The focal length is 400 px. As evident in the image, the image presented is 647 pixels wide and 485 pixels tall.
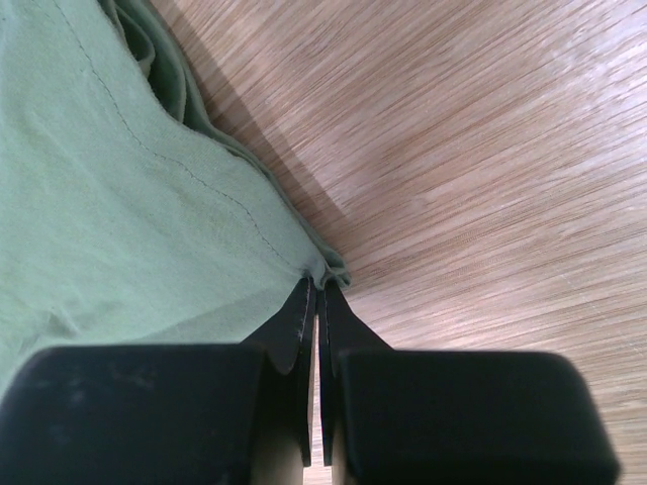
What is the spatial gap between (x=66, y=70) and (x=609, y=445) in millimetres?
166

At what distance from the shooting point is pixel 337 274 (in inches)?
5.62

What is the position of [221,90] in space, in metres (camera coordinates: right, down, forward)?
(-0.033, -0.049, 0.127)

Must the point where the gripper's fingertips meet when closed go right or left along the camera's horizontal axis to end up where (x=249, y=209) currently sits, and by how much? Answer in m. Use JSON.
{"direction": "left", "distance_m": 0.025}

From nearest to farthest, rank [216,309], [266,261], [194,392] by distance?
[194,392] < [266,261] < [216,309]

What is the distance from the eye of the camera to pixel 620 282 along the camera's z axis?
0.114m

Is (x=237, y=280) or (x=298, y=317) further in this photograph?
(x=237, y=280)

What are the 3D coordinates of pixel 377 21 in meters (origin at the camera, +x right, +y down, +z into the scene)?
(0.014, -0.058, 0.103)

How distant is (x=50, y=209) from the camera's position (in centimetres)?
17.1

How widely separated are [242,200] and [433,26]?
3.19 inches

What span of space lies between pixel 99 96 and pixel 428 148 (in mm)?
110

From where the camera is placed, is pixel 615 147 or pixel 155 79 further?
pixel 155 79

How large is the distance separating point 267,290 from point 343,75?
0.292 feet

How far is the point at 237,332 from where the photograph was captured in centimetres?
18.3

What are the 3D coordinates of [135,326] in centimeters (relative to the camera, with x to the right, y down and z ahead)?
(-9.9, 4.4, 20.5)

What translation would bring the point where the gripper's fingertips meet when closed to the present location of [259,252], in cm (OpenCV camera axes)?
(-2.2, -1.4, 0.2)

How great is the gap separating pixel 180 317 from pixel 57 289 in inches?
2.90

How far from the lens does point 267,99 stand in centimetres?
12.4

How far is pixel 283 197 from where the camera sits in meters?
0.136

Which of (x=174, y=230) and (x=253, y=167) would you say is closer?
(x=253, y=167)

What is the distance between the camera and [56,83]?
0.135m

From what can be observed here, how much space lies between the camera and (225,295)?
17.3 cm

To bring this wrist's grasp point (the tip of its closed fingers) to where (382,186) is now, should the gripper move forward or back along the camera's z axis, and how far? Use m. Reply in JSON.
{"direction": "back", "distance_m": 0.024}

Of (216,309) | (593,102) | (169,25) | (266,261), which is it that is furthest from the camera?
(216,309)

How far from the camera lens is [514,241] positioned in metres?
0.119

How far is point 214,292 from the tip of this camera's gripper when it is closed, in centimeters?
5.2

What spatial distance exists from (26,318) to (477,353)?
10.97 inches
